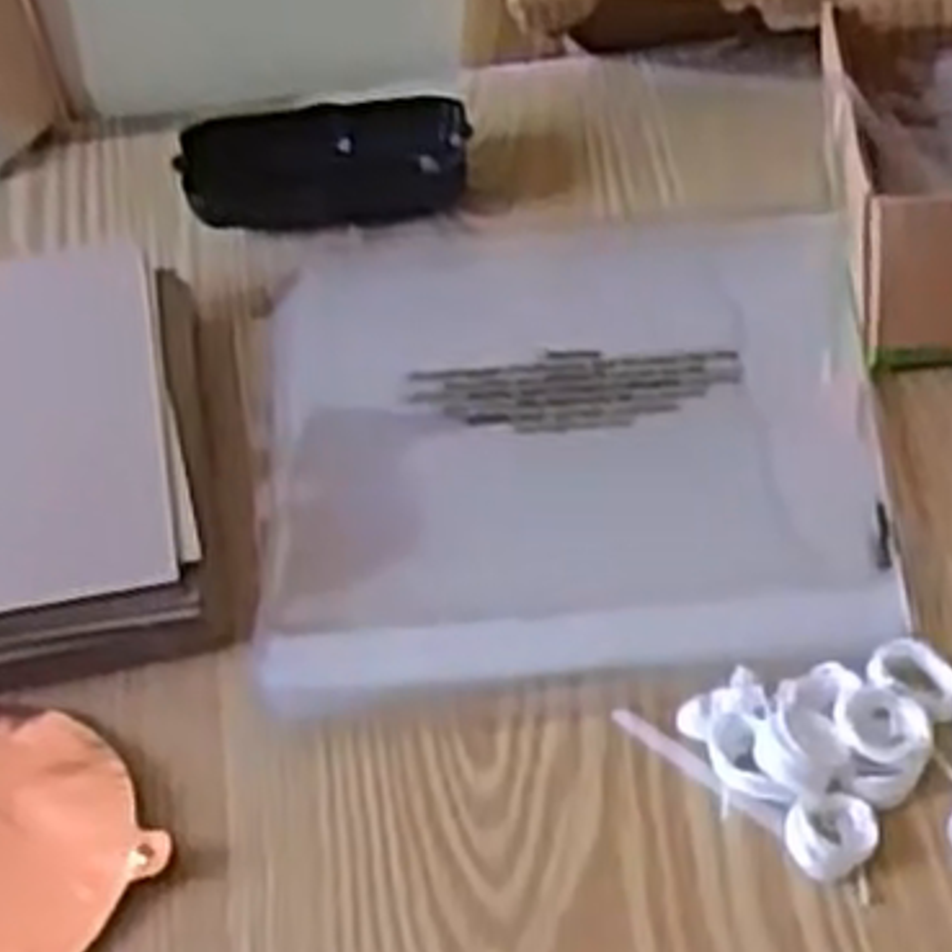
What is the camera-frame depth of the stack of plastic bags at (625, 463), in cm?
62.3
